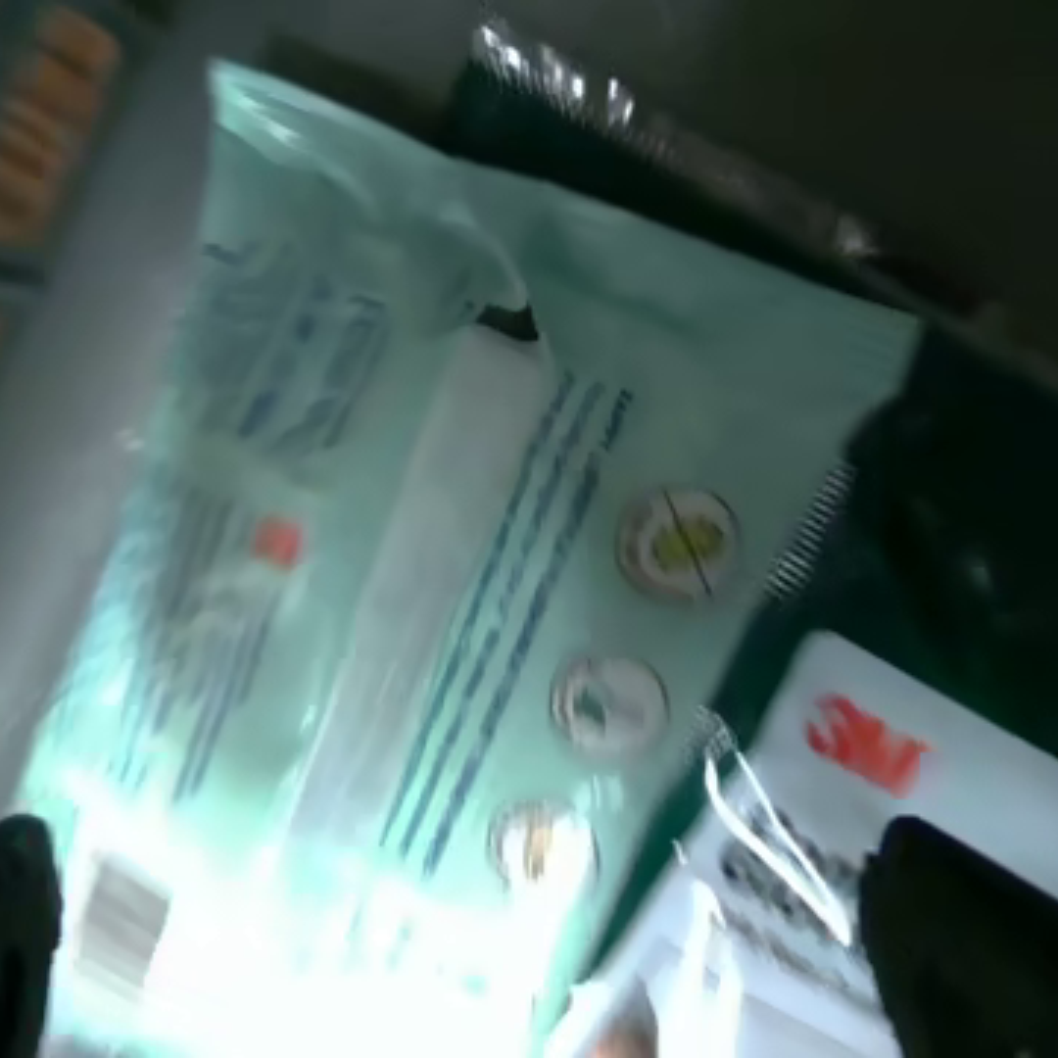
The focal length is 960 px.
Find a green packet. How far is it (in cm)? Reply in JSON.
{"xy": [512, 407], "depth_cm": 11.9}
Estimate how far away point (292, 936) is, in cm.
13.4
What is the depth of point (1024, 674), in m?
0.116
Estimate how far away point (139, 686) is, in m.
0.136
